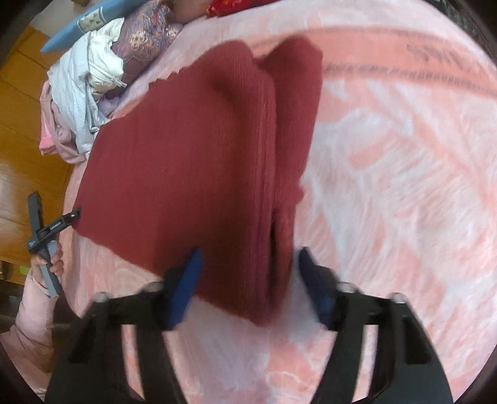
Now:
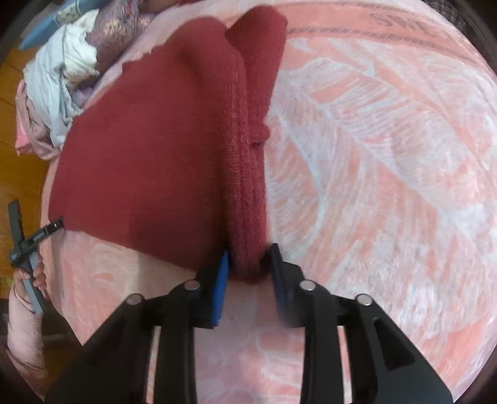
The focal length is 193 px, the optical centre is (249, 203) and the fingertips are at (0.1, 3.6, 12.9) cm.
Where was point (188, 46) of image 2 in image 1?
[218, 74]
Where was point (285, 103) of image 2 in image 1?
[320, 166]
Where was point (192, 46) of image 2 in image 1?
[222, 76]
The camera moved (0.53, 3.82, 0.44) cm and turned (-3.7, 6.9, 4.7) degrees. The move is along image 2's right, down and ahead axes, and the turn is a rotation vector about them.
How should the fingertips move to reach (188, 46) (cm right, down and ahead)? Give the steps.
Same point in image 1: (218, 74)
Lens distortion: too large to triangulate
Depth by eye ~ 17.0 cm
Right of the camera ~ -7.7 cm
Down from the camera ~ -19.8 cm
From the fingertips = (right, down, depth) - fingertips = (-7.7, -19.8, 17.0) - (0.1, 3.6, 12.9) = (-7.8, -23.4, 4.1) cm
Between the fingers? no
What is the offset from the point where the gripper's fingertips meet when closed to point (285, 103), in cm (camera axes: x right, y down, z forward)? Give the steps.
Same point in image 1: (320, 166)
Lens distortion: too large to triangulate
Depth by eye ~ 13.5 cm
Right of the camera ~ 2.8 cm
Down from the camera ~ -7.9 cm
From the fingertips = (right, down, depth) - fingertips = (2.8, -7.9, 13.5) - (0.1, 3.6, 12.9) = (2.7, -11.5, 0.6) cm
Between the fingers? no
